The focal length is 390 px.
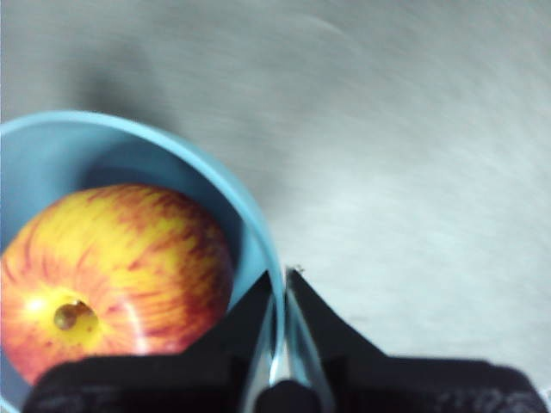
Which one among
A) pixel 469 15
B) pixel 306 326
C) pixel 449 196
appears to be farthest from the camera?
pixel 449 196

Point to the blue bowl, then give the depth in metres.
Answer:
(103,147), 0.140 metres

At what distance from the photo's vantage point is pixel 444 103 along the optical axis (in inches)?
6.86

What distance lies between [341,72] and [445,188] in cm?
7.3

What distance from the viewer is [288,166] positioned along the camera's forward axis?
0.191 m

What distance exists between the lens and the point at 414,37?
16.8 cm

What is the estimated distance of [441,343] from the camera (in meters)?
0.210

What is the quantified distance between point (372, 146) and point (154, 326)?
0.406ft

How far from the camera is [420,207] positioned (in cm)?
19.0

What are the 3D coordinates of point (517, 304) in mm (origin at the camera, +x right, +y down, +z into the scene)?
(119, 50, 198)

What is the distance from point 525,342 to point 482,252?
0.057 metres

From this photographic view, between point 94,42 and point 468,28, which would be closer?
point 468,28

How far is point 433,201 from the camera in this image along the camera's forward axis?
0.188 meters

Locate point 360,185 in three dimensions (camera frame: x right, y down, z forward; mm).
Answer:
(38, -10, 190)

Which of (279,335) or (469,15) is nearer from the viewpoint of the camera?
(279,335)

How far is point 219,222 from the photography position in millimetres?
150

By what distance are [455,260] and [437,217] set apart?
0.082ft

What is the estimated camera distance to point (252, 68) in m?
0.180
